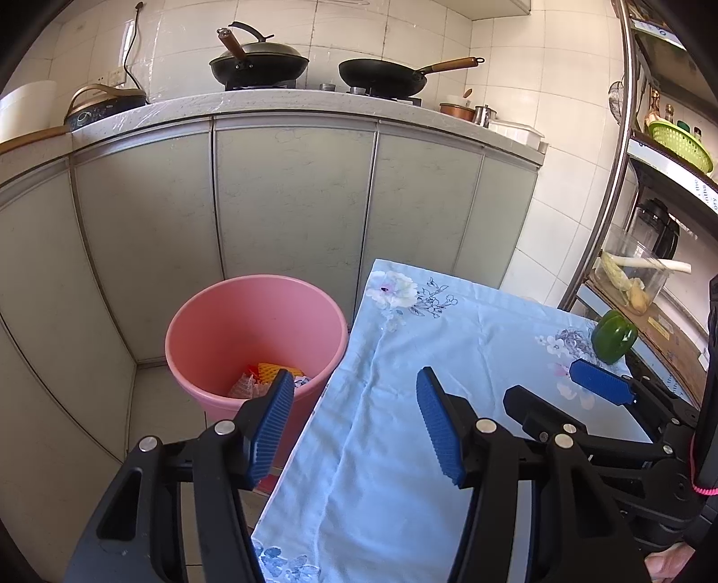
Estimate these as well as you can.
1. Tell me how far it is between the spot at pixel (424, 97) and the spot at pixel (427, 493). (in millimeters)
around 1487 mm
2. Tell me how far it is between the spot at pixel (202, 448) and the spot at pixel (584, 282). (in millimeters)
around 753 mm
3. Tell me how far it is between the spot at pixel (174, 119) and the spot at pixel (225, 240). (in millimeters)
around 327 mm
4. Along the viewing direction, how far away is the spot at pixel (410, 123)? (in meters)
around 0.605 m
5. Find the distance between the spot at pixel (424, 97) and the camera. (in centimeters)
around 105.5 cm
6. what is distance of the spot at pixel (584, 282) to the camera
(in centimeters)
around 50.8 cm
